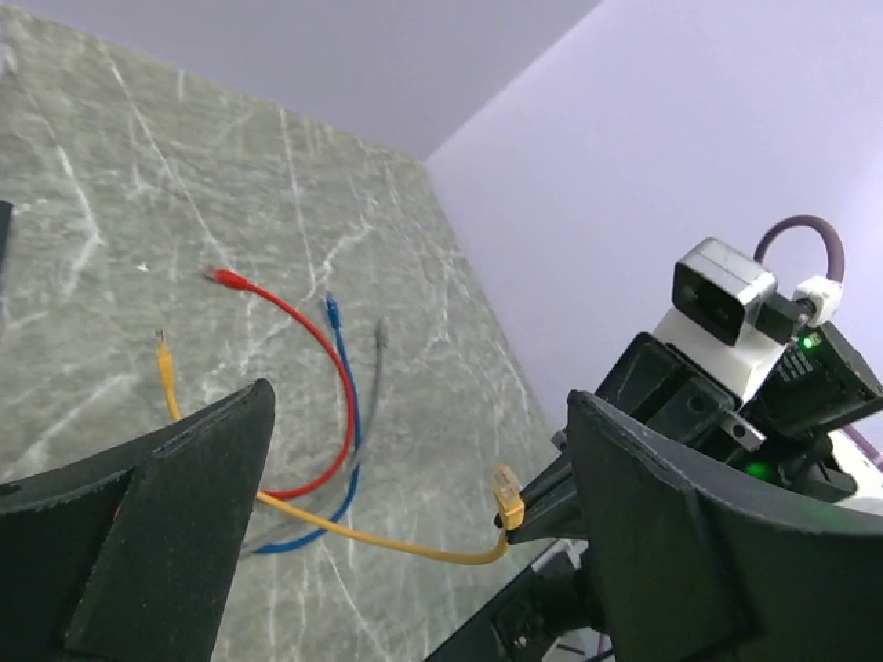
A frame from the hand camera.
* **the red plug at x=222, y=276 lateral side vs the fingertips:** left
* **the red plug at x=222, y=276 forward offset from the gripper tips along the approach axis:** 0.298 metres
